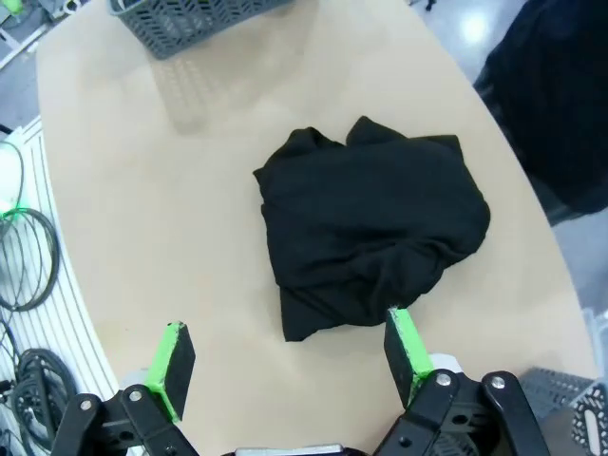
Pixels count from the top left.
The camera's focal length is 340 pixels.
The depth of the point at (465, 171) is 34 cm.
The depth of the point at (295, 86) is 41 cm.
The depth of the point at (367, 382) is 37 cm.
The depth of the point at (181, 117) is 41 cm.
The depth of the point at (139, 152) is 41 cm.
The depth of the point at (169, 402) is 10 cm.
